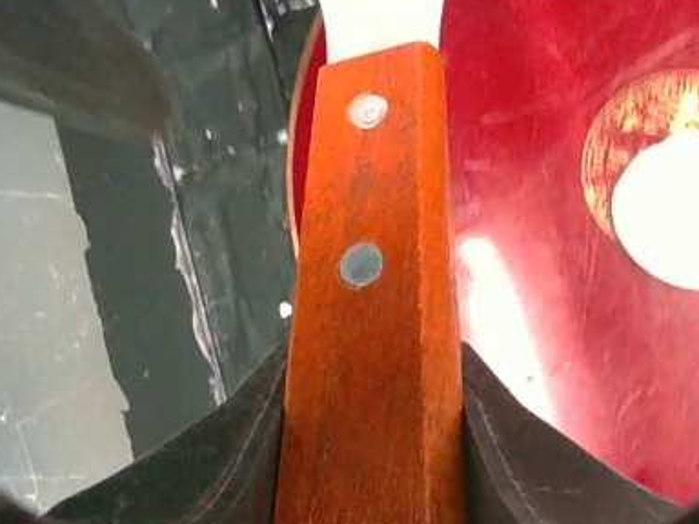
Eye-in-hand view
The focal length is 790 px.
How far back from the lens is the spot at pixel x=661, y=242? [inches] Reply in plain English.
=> Around 11.5 inches.
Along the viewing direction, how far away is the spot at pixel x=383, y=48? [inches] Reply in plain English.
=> The spot at pixel x=383, y=48 sits about 5.7 inches away.
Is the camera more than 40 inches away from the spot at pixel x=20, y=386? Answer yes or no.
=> No
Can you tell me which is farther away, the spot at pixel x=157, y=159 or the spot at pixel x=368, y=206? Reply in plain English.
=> The spot at pixel x=157, y=159, by depth.
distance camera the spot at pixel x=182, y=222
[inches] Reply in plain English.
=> 14.7 inches.
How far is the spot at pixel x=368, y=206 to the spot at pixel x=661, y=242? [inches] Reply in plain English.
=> Around 8.1 inches.
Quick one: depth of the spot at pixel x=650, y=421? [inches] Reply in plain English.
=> I'd say 11.7 inches.
